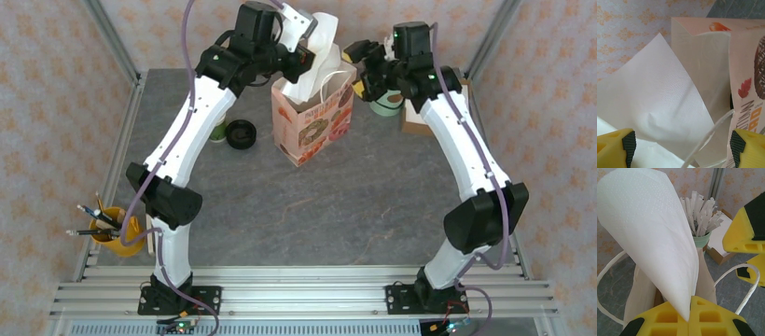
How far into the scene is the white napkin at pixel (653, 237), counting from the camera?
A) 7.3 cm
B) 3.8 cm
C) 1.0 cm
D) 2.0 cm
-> A)
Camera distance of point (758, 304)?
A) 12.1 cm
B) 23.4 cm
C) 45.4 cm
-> C)
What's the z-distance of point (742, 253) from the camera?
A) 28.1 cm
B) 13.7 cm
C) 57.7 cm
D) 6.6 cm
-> C)
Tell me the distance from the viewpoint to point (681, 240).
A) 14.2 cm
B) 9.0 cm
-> B)
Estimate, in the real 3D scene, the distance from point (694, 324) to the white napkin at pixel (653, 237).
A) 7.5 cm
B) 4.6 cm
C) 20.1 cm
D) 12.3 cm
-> B)
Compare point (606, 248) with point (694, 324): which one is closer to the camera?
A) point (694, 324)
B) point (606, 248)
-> A)
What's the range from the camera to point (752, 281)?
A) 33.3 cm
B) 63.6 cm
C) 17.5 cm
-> C)
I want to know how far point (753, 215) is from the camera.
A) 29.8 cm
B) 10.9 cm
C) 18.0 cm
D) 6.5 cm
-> B)
